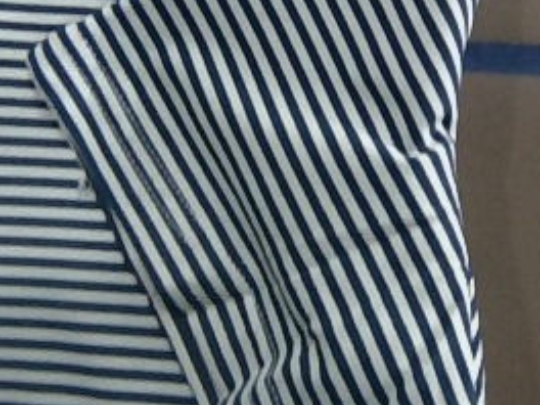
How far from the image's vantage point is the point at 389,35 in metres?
0.270

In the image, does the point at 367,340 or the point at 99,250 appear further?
the point at 99,250

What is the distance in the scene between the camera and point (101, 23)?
0.980 ft

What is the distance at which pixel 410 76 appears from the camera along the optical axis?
0.267 metres

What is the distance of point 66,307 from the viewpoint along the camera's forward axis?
29.6 cm

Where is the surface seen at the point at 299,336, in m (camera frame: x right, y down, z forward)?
(0.009, 0.037, 0.272)

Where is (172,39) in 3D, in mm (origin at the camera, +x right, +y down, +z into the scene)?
(-29, -49, 289)

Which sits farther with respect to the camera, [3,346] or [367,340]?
[3,346]

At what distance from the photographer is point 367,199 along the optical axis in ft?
0.863

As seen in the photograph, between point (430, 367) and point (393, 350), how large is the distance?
11mm

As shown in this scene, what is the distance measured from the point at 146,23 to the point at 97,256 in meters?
0.071

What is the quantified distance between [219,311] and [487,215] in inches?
3.27

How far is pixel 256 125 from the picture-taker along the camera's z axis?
0.275 metres

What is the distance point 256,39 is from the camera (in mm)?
281

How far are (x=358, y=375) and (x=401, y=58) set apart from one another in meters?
0.089

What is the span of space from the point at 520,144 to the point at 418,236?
4.7cm

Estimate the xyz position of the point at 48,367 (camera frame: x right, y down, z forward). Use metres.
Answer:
(-0.064, 0.047, 0.297)

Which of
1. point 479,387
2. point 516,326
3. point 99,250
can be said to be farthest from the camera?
point 99,250

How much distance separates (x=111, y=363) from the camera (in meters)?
0.293

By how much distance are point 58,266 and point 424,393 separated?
11.7 cm

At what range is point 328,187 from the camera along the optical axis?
267 millimetres

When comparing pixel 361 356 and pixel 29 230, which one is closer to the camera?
pixel 361 356

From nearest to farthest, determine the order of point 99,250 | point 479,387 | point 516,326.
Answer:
point 479,387, point 516,326, point 99,250
